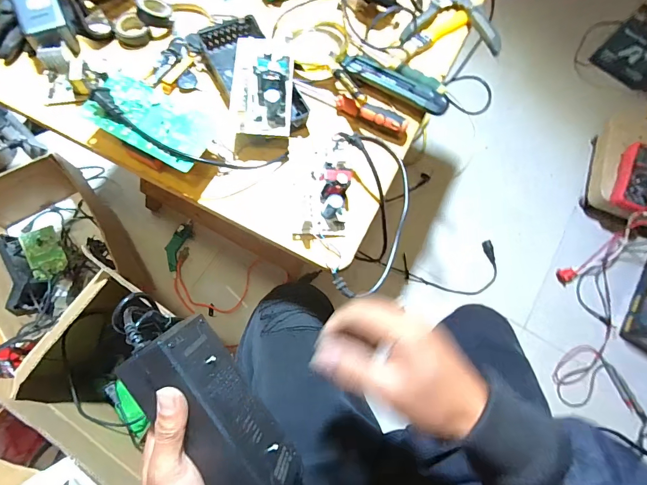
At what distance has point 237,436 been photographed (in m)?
0.29

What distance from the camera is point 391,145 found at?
487mm

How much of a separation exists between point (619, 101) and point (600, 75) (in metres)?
0.14

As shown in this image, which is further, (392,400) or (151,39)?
(151,39)

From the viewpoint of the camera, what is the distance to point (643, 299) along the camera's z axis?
989 millimetres

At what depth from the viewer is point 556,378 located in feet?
3.12

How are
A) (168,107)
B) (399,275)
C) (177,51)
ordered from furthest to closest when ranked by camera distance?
(399,275) → (177,51) → (168,107)

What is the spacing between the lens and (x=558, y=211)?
3.540 feet

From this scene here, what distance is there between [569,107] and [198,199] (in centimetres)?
122.5

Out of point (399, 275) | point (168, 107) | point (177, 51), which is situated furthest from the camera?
point (399, 275)

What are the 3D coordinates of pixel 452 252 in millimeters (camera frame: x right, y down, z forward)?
(356, 30, 1062)

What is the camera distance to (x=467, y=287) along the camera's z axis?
1.03 meters

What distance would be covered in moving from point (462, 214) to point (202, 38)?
2.753ft

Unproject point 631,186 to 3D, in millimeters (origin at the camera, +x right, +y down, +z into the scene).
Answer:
(783, -141, 1011)

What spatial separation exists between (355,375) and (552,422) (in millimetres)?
159

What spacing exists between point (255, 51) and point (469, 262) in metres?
0.82

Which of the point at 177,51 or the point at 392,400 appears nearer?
the point at 392,400

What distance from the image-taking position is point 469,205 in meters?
1.07

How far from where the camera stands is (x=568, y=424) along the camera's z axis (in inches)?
11.72

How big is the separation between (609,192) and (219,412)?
114.2cm

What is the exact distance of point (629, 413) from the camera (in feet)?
3.08

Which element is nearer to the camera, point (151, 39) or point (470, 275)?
point (151, 39)

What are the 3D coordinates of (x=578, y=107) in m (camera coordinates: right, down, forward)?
(0.762, -0.407, 1.180)
